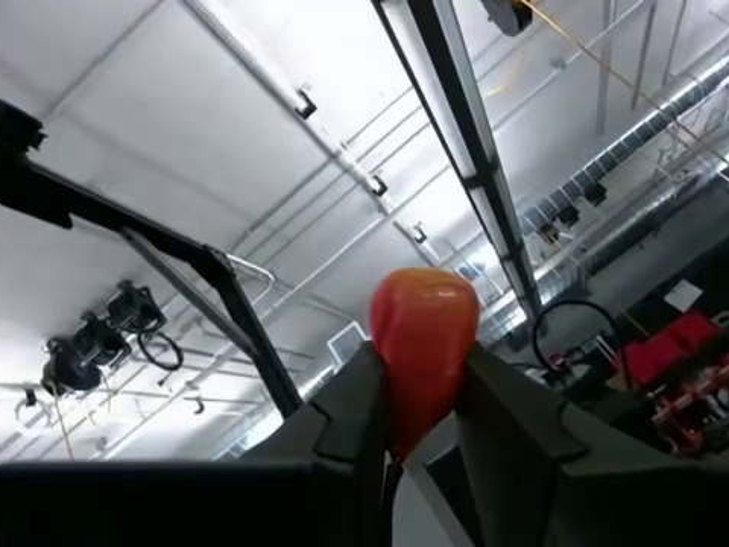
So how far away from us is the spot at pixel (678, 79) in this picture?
4.142 m.
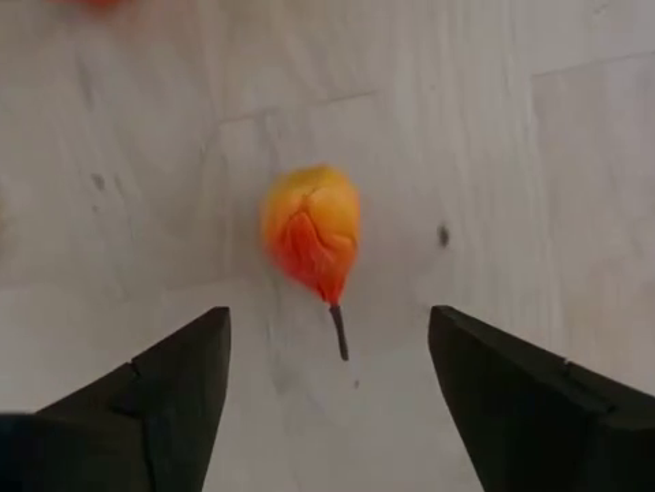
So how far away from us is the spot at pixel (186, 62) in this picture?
0.119 m.
